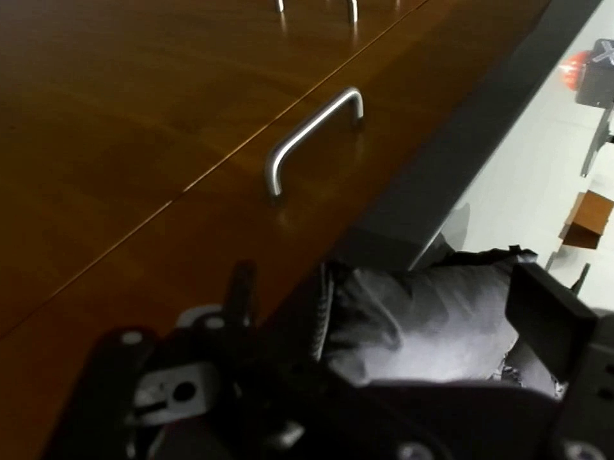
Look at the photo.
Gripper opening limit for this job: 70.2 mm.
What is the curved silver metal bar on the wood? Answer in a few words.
A cabinet or drawer handle
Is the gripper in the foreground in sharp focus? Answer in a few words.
No, it's blurry
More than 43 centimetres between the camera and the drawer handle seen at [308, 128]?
no
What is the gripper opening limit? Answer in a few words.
70.2 mm
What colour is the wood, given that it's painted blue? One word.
Brown
